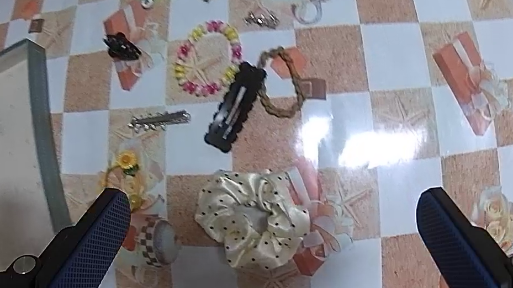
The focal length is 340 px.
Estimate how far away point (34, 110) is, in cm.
29.4
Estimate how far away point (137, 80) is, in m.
0.326
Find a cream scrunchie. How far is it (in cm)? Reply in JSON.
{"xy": [248, 213], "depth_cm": 26.9}
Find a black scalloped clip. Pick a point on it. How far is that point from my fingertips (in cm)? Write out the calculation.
Where the fingertips would meet: at (274, 188), depth ≈ 12.9 cm
Black scalloped clip: at (233, 110), depth ≈ 30.5 cm
Forward = object depth − fingertip depth = 30.5 − 12.9 = 17.6 cm
Right of the fingertips ≈ -3.6 cm
Down from the fingertips ≈ -2.3 cm
Straight-line distance = √(forward² + right² + down²) = √(17.6² + (-3.6)² + (-2.3)²) = 18.1 cm
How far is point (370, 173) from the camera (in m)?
0.286
